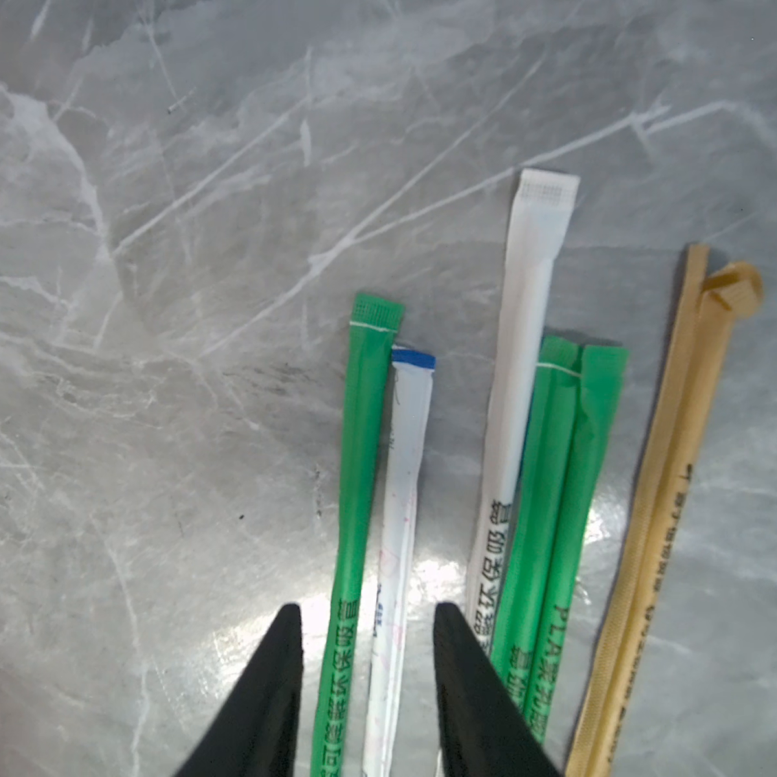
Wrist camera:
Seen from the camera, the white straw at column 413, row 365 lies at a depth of 4.8 in.
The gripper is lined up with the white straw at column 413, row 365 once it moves 0.4 in right and 1.5 in up.
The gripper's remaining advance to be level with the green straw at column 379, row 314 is 2.1 in.
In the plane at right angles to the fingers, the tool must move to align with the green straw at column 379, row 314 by 0.1 in right and 1.9 in up.
